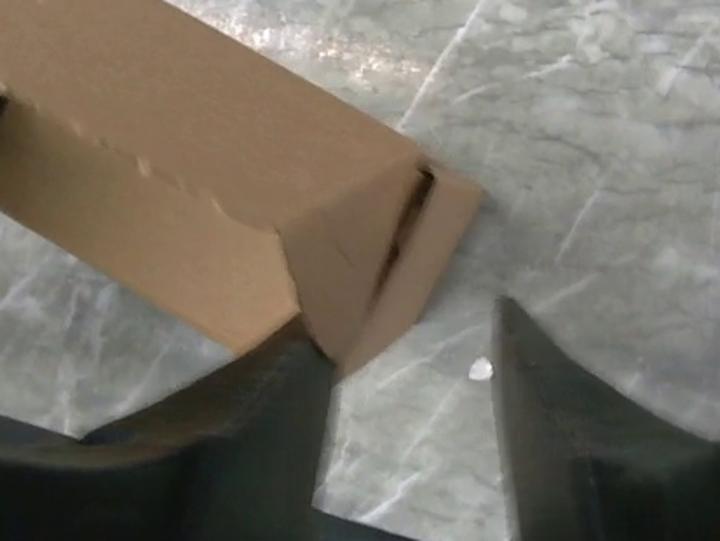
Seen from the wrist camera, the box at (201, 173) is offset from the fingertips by 3.2 cm left.
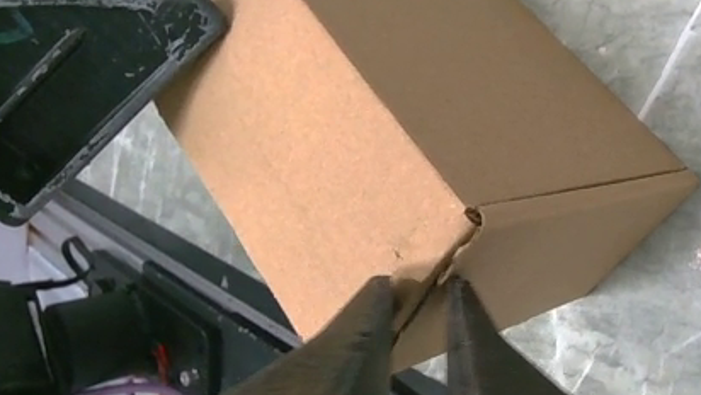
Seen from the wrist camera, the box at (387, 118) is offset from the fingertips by 0.7 cm left.
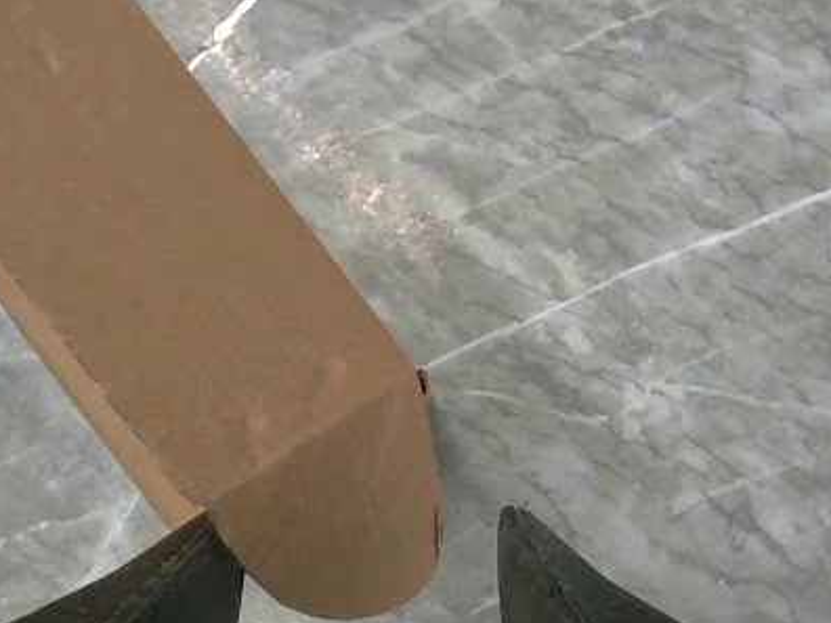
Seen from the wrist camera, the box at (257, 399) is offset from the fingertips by 1.8 cm left.
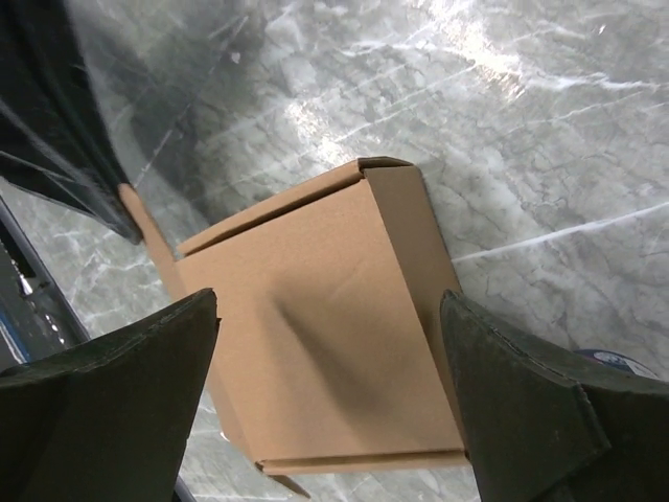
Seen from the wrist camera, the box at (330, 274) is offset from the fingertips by 0.1 cm right.
